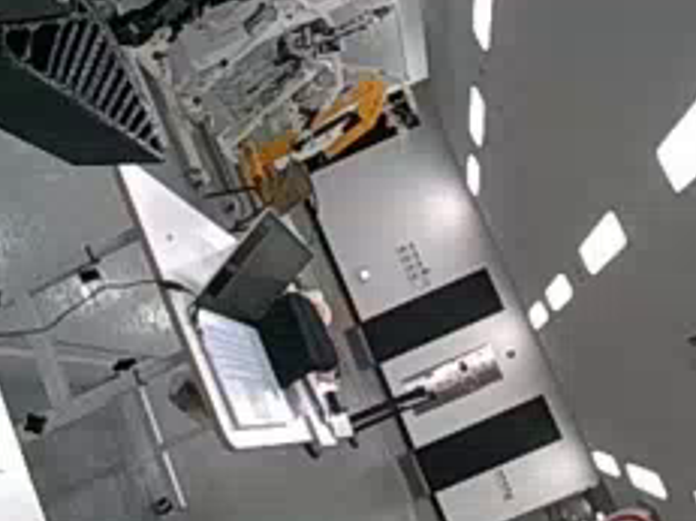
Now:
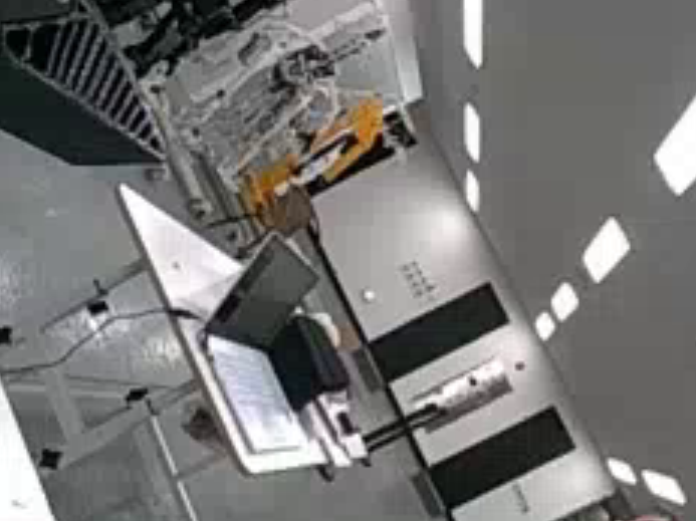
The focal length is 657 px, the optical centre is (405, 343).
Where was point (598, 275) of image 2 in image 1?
[593, 267]
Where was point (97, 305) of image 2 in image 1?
[89, 272]
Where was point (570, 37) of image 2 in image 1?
[580, 26]
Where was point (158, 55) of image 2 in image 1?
[161, 20]
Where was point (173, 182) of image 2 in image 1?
[172, 151]
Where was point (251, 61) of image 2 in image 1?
[256, 31]
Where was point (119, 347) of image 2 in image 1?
[108, 314]
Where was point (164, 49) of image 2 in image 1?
[167, 15]
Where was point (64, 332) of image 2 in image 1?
[55, 298]
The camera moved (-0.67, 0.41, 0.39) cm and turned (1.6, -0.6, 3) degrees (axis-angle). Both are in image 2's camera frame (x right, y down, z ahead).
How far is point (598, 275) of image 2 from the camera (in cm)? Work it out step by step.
Same point in image 1: (593, 267)
Lens distortion: small
Without the rotation = (593, 267) rotated by (-1.6, 0.6, -3) degrees = (596, 275)
Parallax in x = 596 - 598 = -2 px, too small to triangulate
Depth by eye: about 586.5 cm
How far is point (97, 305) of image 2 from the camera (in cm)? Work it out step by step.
Same point in image 1: (89, 272)
Lens distortion: small
Without the rotation = (89, 272) rotated by (-1.6, 0.6, -3) degrees = (95, 307)
Parallax in x = 95 - 97 = -2 px, too small to triangulate
Depth by eye: about 129.7 cm
